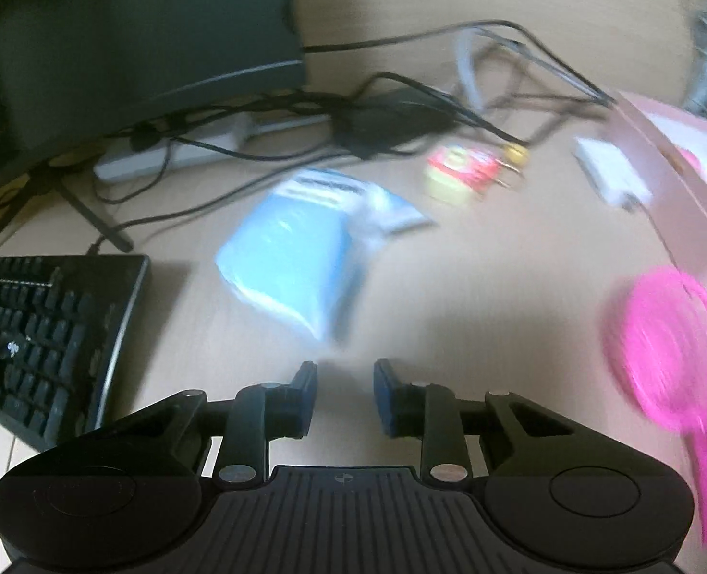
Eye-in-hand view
From the viewpoint of this shot, is pixel [173, 361] under 9.5 cm away?
no

does pixel [322, 269] exceed 10 cm in distance from the camera
yes

Can you measure the black keyboard located at [39, 340] to pixel [78, 44]? No need to be exact.
about 21 cm

Report the point-to-point distance between pixel [524, 227] and pixel [322, 269]. No need to be exact.
about 15 cm

Give the depth of the black keyboard located at [39, 340] relative to the camera. No need to be exact.
about 16 cm

Work out which of pixel [607, 220] and the blue tissue packet located at [294, 258] is closer to the camera.
the blue tissue packet located at [294, 258]

Pixel [572, 113] is how far from the camera? No need to be exact.
about 33 cm

